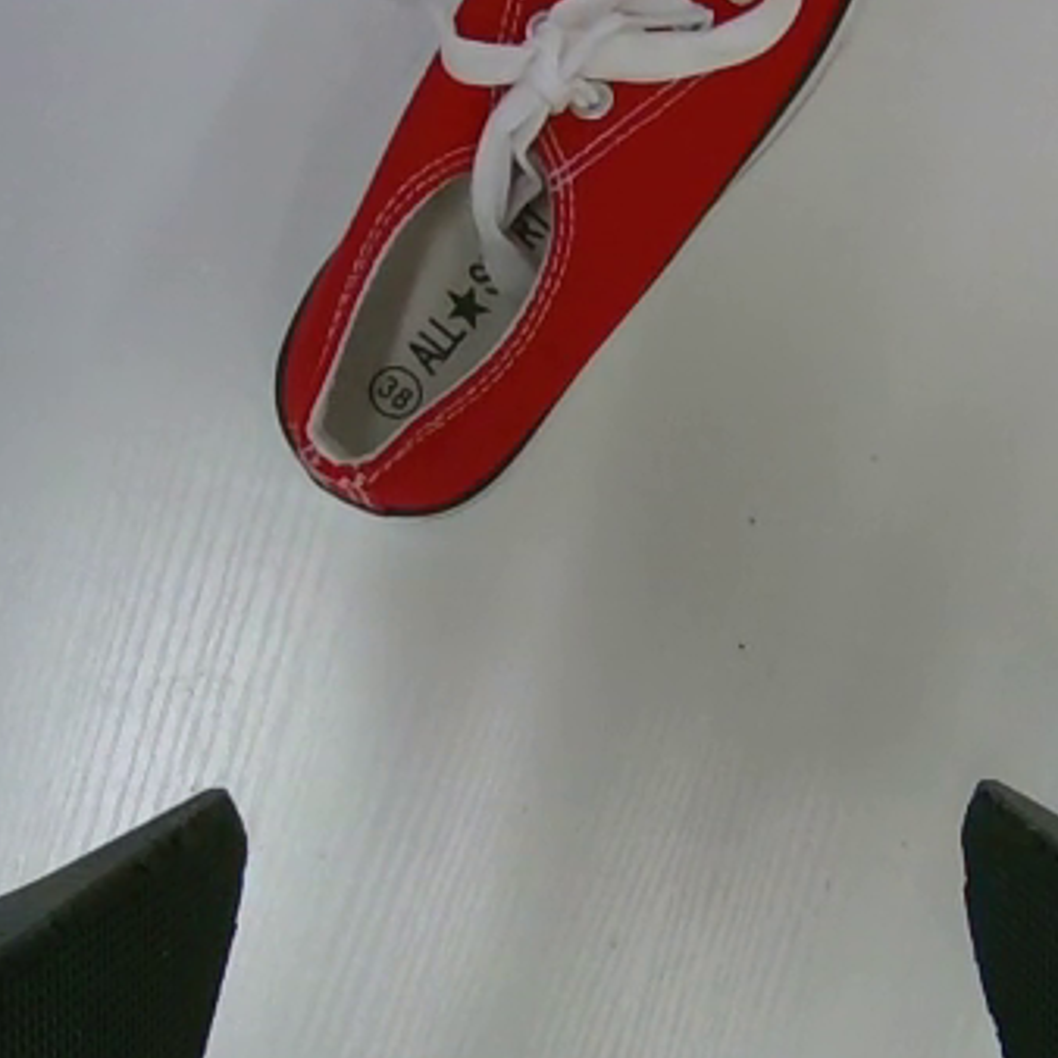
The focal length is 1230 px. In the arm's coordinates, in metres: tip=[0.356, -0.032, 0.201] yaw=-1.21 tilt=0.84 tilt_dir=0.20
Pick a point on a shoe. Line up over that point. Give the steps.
Shoe: at (633, 45)
Going straight down, the gripper lands at: (484, 693)
Error right in the image ≈ 0.030 m
Error up in the image ≈ 0.148 m
Image right, in the arm's axes = (cos(yaw), sin(yaw)) = (cos(-1.21), sin(-1.21)) = (0.353, -0.936)
Image up, in the arm's axes = (-sin(yaw), cos(yaw)) = (0.936, 0.353)
Move = error right · image right + error up · image up = 0.030 · (0.353, -0.936) + 0.148 · (0.936, 0.353) = (0.149, 0.024) m
Goal = tip + move = (0.356, -0.032) + (0.149, 0.024) = (0.505, -0.008) m
Length of the move = √(0.149² + 0.024²) = 0.151 m
Lined up already (within 0.02 m)? 0.151 ≥ 0.02, so no
